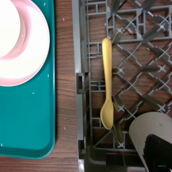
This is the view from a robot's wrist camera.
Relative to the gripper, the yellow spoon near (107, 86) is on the right.
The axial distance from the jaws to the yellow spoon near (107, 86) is 165 mm.
